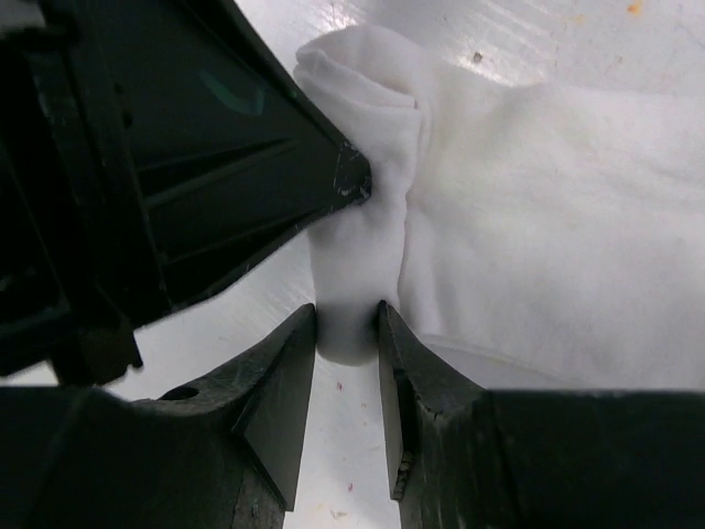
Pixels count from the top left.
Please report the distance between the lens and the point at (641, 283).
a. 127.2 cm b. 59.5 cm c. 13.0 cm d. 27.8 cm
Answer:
c. 13.0 cm
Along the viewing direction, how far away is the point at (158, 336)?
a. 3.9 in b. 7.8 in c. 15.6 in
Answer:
b. 7.8 in
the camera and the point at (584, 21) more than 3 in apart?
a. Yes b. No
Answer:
a. Yes
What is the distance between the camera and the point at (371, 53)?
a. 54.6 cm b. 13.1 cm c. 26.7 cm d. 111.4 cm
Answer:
b. 13.1 cm
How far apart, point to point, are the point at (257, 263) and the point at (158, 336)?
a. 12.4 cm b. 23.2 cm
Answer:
a. 12.4 cm
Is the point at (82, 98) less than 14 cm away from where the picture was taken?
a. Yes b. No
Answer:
a. Yes
